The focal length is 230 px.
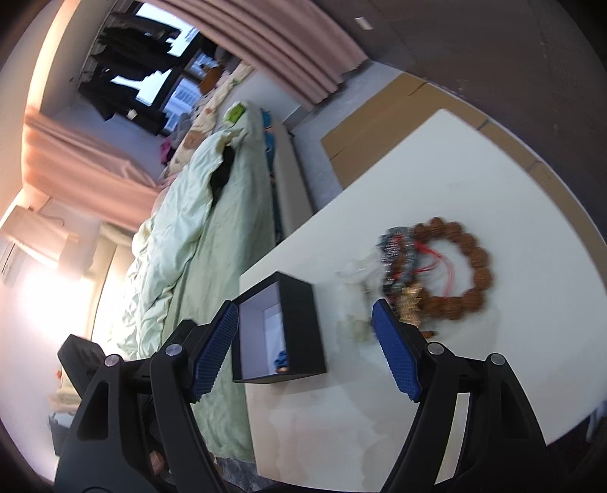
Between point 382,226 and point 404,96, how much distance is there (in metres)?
1.069

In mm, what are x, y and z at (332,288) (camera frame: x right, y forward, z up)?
(34, 275, -55)

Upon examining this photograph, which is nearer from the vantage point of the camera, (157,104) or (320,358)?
(320,358)

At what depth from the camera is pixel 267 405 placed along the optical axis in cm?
26.6

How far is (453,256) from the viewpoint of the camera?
18.2cm

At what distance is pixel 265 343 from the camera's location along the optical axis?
12.48 inches

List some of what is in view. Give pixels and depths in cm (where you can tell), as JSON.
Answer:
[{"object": "brown bead bracelet", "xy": [474, 264]}, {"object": "box", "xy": [299, 325], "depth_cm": 24.2}]

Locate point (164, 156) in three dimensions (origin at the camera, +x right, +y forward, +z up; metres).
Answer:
(-1.525, 2.084, 0.936)

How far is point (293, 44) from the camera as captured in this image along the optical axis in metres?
1.080

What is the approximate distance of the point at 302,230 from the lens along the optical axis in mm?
361

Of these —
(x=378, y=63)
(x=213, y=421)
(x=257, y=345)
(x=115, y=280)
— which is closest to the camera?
(x=257, y=345)

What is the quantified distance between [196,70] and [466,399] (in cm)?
294.7

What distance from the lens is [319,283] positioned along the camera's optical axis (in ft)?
0.962

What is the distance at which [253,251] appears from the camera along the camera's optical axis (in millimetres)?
536

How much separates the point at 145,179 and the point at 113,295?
118.8 centimetres

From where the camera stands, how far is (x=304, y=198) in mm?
969

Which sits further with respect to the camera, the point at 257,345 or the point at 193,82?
the point at 193,82

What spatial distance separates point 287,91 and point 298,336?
1.586 metres
